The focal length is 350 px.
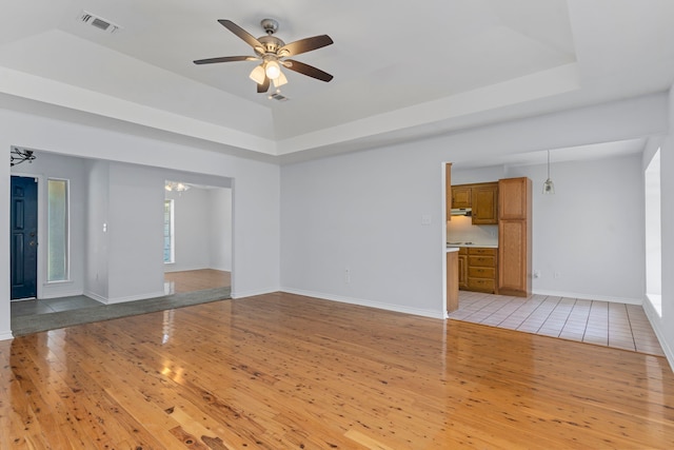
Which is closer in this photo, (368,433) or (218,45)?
(368,433)

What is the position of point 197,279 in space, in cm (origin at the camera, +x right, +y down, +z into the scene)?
(-336, 132, 835)

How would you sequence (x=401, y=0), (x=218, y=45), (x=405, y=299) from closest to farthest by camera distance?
(x=401, y=0), (x=218, y=45), (x=405, y=299)

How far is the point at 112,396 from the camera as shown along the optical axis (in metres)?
2.51

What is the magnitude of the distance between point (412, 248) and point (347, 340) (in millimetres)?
1845

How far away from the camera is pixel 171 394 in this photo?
100.0 inches

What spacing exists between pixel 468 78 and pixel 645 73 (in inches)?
57.3

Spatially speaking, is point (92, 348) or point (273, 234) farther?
point (273, 234)

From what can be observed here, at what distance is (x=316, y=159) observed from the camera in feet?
20.6

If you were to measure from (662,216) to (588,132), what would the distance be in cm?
114

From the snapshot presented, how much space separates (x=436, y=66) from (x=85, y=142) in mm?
4293

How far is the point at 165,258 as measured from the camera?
991 cm

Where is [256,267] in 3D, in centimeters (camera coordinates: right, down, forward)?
(-150, 78, 644)

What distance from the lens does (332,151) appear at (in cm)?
567

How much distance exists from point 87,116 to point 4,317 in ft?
7.92

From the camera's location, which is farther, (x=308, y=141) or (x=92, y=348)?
(x=308, y=141)

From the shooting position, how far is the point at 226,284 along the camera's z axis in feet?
25.4

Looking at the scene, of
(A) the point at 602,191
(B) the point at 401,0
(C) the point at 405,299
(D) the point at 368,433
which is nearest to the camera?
(D) the point at 368,433

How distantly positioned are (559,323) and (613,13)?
147 inches

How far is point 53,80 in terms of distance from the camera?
3598 mm

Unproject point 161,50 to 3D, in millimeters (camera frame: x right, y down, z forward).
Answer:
(-1763, -1758, 3484)

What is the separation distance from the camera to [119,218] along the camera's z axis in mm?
5793

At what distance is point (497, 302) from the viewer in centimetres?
576
